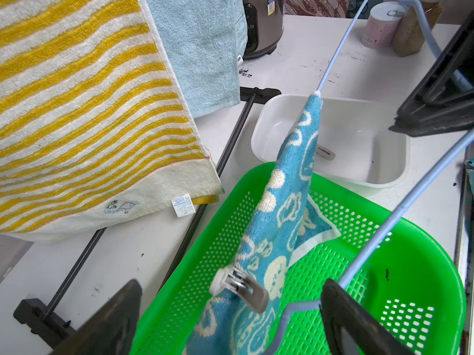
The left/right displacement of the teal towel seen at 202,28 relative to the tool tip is 4.4 centimeters left.
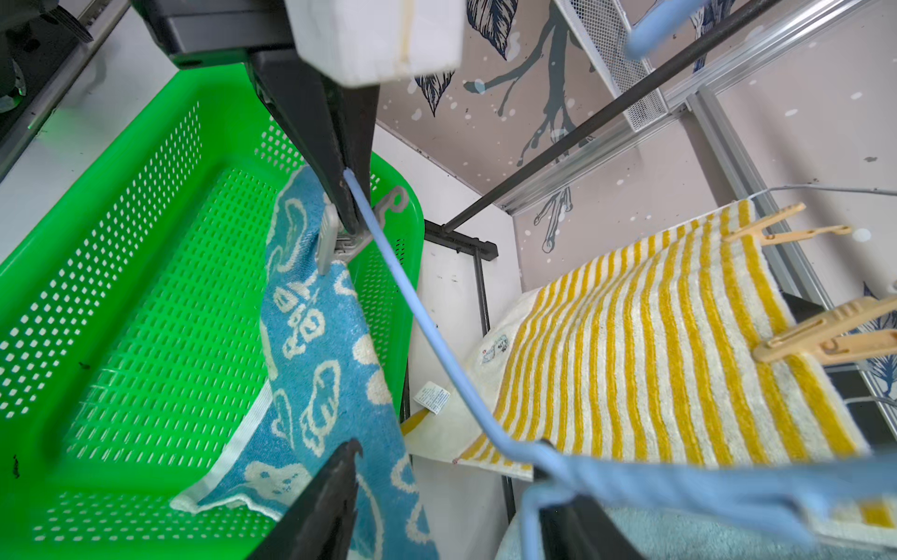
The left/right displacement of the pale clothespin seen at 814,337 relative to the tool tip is 20.8 centimeters right.
